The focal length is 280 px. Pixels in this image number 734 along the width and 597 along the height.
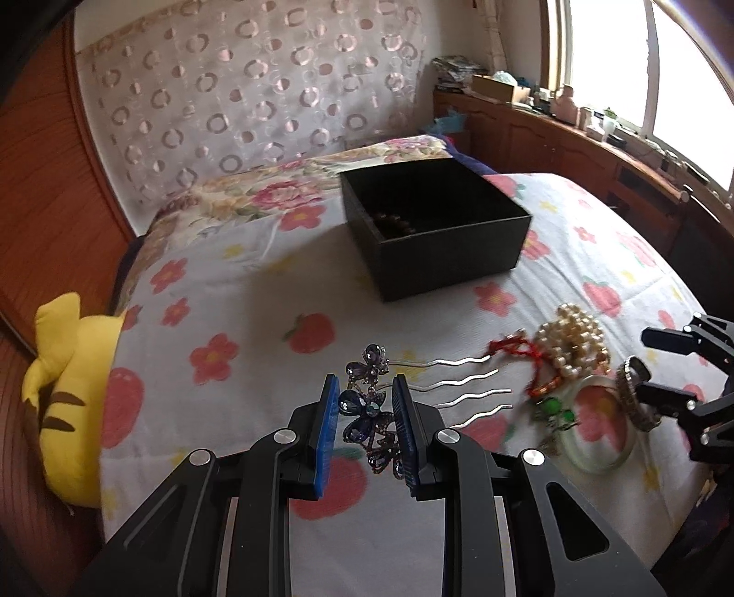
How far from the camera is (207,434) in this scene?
0.494ft

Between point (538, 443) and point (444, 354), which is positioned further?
point (444, 354)

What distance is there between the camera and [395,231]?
0.850 feet

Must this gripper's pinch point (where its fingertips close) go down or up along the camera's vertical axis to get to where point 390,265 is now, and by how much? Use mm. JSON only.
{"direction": "up", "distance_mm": 65}

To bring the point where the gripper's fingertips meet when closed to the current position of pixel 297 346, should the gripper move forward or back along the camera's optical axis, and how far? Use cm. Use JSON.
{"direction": "forward", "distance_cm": 6.2}

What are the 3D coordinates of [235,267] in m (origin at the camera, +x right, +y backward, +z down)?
(-0.130, -0.257, -0.044)

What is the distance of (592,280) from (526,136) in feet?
4.948

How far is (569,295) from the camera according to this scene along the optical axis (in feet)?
0.665

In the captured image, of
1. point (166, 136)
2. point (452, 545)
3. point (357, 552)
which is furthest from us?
point (166, 136)

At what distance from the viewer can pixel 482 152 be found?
5.066 feet

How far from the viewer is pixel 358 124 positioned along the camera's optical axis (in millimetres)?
1720

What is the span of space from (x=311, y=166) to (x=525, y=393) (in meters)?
1.235

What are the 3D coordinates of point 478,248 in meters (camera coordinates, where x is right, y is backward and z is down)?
(0.082, -0.193, -0.047)

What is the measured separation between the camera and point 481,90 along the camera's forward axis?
1.287 m

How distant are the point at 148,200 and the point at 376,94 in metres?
1.810

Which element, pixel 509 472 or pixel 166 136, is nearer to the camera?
pixel 509 472

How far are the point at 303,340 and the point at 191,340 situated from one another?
0.332 ft

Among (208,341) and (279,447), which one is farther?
(208,341)

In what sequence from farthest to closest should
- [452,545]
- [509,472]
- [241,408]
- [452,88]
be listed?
[452,88] > [241,408] > [509,472] > [452,545]

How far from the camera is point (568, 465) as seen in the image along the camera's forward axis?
0.389 ft

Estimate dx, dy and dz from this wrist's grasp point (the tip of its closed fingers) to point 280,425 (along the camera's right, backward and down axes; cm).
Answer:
(-5.1, -2.5, 3.3)

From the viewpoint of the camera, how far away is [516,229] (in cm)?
18.9

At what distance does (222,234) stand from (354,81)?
74.58 inches

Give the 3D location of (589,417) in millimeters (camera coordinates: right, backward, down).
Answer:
(148, -135, 70)

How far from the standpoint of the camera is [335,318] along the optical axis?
8.10 inches

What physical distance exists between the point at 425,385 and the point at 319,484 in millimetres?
111

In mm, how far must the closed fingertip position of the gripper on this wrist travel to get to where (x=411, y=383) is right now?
47
